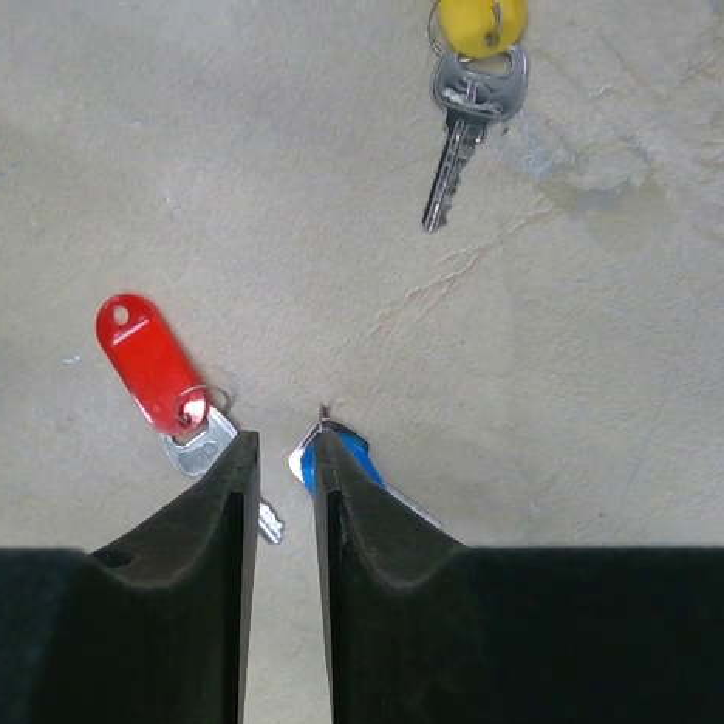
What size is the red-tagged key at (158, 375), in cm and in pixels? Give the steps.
True size ≈ 4.9 cm
Edges: (112, 299), (192, 429)
Apparent size = sqrt((192 - 112)^2 + (429 - 299)^2) = 153 px
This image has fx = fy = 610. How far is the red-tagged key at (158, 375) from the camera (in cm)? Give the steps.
Depth = focal length * true size / apparent size = 610 * 4.9 / 153 = 19.5 cm
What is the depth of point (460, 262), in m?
0.178
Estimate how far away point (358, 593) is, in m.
0.064
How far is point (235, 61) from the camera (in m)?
0.175
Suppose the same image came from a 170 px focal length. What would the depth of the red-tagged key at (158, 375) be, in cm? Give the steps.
Depth = focal length * true size / apparent size = 170 * 4.9 / 153 = 5.4 cm
